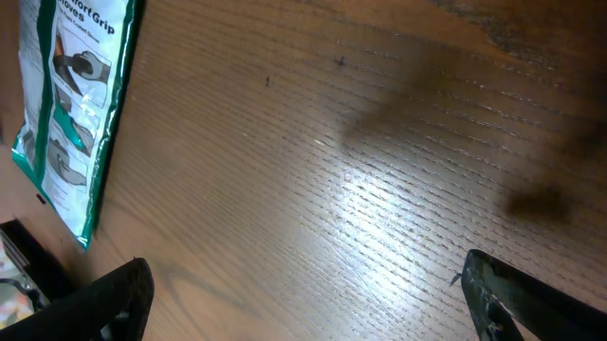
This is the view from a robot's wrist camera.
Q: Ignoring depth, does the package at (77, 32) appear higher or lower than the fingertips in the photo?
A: The package at (77, 32) is higher in the photo.
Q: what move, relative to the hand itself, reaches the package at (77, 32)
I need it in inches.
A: That's 5.6 inches to the left, 2.7 inches up and 5.5 inches forward.
